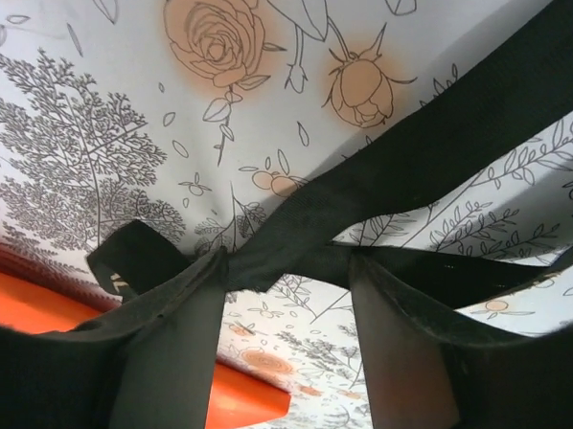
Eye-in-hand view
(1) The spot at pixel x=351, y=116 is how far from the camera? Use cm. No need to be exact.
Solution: 10 cm
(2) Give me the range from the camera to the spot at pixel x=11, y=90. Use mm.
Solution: 128 mm
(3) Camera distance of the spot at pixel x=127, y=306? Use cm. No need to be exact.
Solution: 9 cm
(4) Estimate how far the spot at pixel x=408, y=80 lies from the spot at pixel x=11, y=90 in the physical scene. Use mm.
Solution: 129 mm
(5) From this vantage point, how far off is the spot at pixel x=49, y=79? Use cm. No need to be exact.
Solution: 12 cm
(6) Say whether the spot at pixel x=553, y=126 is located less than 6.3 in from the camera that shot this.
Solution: Yes
